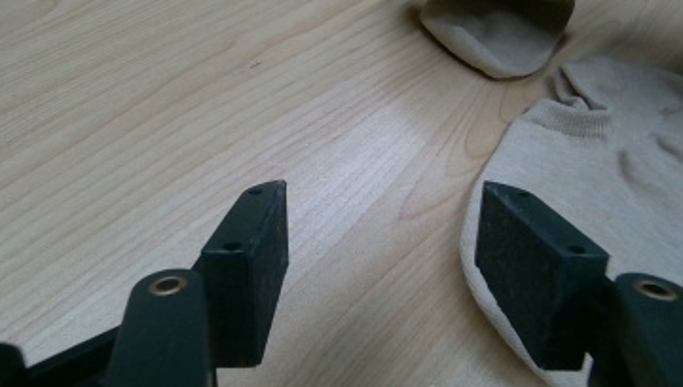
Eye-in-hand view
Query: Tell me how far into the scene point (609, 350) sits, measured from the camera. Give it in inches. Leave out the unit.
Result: 2.6
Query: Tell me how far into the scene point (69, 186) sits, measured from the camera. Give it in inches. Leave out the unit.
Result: 6.3
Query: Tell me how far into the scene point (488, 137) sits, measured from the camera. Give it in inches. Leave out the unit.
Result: 7.4
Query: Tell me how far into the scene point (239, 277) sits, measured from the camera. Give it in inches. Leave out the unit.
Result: 2.8
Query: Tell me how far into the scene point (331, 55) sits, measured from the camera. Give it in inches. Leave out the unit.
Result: 8.4
